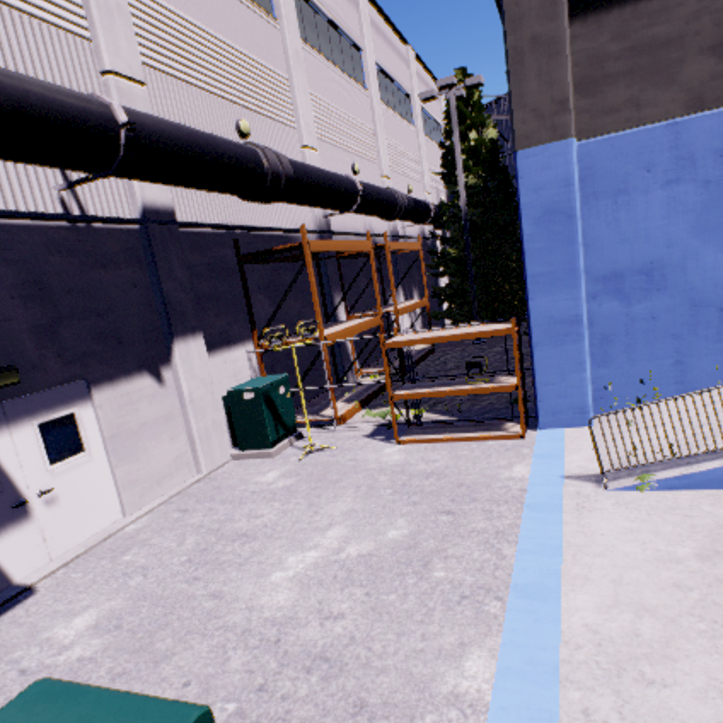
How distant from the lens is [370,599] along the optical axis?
5.74m

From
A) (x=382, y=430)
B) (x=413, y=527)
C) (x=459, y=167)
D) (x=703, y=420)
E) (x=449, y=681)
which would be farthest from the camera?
(x=459, y=167)

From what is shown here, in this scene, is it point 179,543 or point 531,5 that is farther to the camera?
point 531,5

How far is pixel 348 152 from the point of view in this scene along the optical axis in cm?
2141

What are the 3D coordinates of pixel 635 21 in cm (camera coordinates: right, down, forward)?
(437, -538, 944)

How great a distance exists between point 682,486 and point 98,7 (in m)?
12.0

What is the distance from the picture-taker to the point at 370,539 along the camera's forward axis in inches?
281

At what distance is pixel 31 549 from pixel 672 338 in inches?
437

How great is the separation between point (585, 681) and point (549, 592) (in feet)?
4.07

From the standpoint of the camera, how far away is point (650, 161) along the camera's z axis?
9.68m

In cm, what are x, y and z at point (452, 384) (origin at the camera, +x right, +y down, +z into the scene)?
(183, 51, 1107)

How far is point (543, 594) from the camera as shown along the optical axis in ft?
17.4

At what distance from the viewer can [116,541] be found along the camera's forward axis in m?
8.39

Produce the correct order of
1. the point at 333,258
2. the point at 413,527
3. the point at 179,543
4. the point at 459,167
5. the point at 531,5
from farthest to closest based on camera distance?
the point at 459,167 > the point at 333,258 > the point at 531,5 > the point at 179,543 > the point at 413,527

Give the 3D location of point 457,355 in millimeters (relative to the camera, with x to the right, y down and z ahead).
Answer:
(3706, -131, 21305)

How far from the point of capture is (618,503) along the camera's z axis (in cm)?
701

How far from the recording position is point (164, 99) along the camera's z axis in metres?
11.6

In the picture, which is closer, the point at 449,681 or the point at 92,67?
the point at 449,681

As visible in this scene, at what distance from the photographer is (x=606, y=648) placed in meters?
4.43

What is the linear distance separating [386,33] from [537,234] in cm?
2234

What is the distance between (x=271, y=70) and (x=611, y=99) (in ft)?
33.1

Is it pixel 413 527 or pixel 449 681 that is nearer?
pixel 449 681

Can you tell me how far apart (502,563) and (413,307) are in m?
15.2
